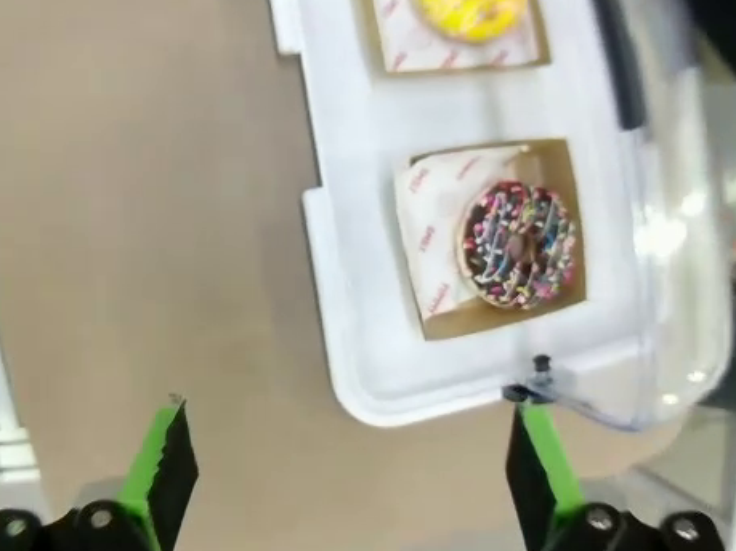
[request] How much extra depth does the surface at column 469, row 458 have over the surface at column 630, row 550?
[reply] 15.0 in.
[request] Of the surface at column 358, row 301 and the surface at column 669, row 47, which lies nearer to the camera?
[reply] The surface at column 669, row 47.
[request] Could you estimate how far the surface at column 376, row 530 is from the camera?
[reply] 18.1 in.
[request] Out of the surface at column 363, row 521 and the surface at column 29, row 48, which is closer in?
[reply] The surface at column 29, row 48.
